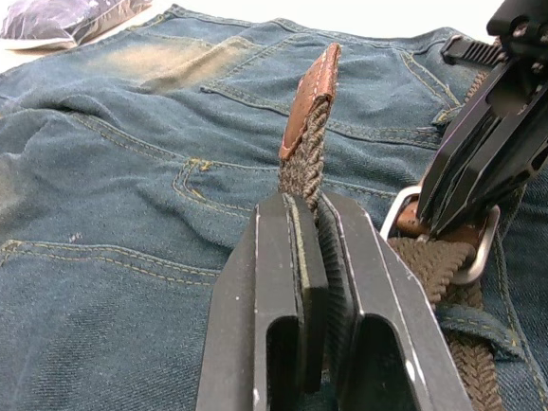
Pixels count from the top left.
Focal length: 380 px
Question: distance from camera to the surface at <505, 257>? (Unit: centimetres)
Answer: about 16.4 cm

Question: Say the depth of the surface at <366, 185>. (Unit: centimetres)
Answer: about 21.0 cm

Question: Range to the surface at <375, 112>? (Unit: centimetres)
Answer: about 27.3 cm

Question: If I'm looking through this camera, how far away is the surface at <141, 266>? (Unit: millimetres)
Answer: about 189 mm

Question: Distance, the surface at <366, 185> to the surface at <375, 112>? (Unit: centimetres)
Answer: about 8.9 cm

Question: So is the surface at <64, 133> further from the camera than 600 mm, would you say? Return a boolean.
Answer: false

